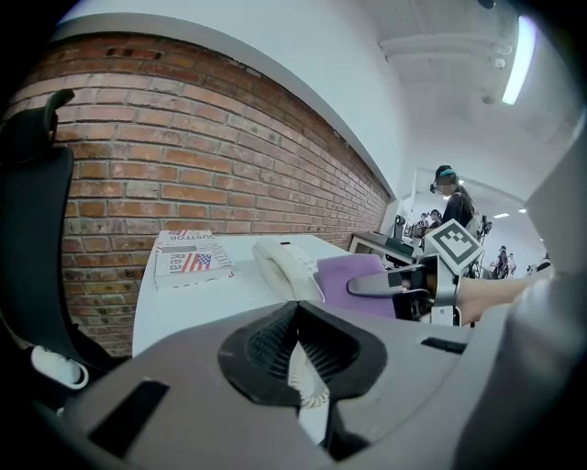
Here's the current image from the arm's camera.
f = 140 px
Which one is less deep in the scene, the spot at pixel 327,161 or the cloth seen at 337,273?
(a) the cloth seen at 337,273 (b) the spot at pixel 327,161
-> a
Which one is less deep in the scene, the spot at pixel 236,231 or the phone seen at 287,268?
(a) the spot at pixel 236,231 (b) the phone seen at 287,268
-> b
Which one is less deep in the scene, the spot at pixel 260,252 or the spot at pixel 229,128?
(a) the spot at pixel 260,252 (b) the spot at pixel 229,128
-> a
